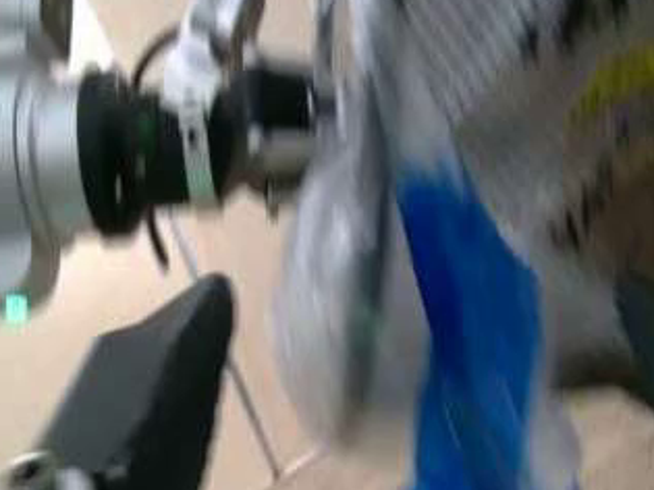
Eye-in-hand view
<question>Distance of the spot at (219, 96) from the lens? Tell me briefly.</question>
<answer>The depth of the spot at (219, 96) is 33.0 centimeters.</answer>
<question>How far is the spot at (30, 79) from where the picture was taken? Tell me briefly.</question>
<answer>Relative to the camera, the spot at (30, 79) sits at a depth of 35.4 centimeters.</answer>
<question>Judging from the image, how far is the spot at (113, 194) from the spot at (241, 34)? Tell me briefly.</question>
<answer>Going straight from the spot at (113, 194) to the spot at (241, 34) covers 8.9 centimeters.</answer>
